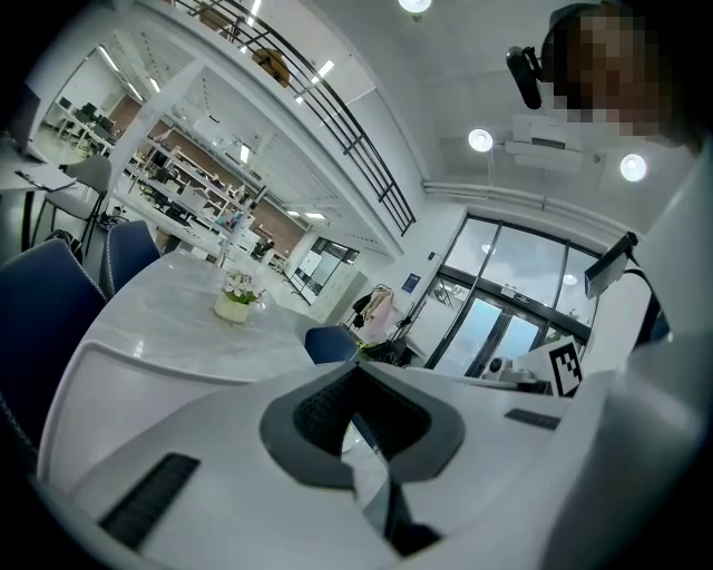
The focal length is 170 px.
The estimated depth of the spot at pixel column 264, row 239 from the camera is 5596 mm.
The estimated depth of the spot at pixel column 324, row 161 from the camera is 2353 mm.
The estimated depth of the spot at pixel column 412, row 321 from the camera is 3426 mm.
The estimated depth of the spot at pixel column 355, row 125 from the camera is 2423 mm.
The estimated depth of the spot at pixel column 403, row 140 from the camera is 3295 mm.
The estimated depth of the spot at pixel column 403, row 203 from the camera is 3979 mm.
